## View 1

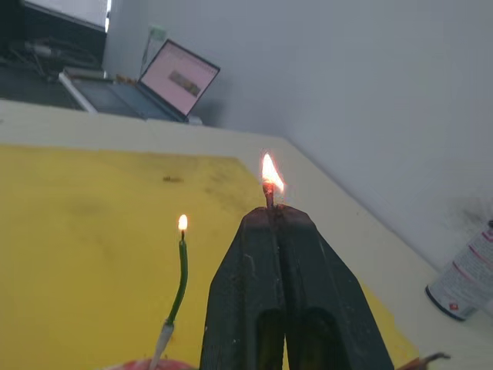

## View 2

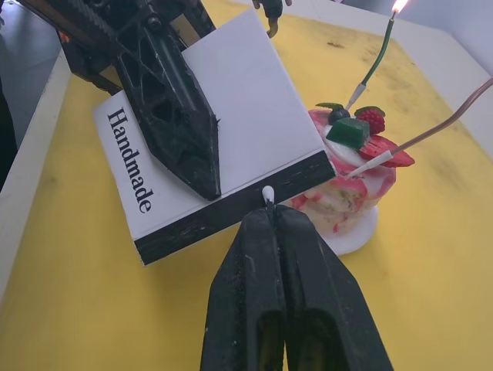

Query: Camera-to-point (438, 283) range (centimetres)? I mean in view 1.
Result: 45.0 cm
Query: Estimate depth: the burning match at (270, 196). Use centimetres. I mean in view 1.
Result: 10.4 cm
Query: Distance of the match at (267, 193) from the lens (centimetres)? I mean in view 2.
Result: 10.3 cm
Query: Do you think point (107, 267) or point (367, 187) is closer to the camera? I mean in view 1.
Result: Point (107, 267)
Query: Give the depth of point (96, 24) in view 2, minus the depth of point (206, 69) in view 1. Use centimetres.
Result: -90.8 cm
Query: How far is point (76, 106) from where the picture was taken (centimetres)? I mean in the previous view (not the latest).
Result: 87.9 cm
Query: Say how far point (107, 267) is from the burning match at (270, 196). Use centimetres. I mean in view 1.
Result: 21.2 cm
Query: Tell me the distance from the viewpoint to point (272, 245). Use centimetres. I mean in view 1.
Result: 7.2 cm
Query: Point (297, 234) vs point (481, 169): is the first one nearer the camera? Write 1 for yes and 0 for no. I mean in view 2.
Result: 1
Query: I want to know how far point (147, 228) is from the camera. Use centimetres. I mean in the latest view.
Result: 11.2 cm
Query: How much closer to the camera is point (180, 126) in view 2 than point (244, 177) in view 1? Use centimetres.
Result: 39.2 cm
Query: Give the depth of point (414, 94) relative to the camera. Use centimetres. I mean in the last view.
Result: 43.7 cm
